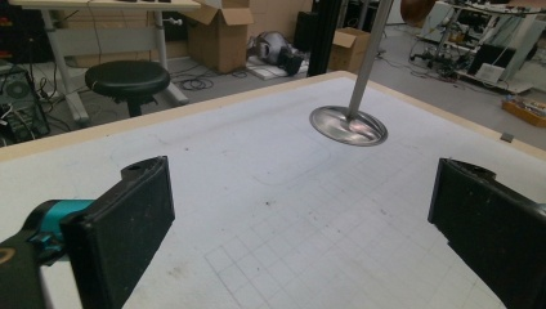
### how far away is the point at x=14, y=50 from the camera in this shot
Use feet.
The camera is 6.7 feet from the point at x=14, y=50.

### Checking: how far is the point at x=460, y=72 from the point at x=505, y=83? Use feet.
Just about 1.4 feet.

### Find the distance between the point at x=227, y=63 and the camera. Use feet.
8.0 feet or so.

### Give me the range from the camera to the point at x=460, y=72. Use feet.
About 10.2 feet.

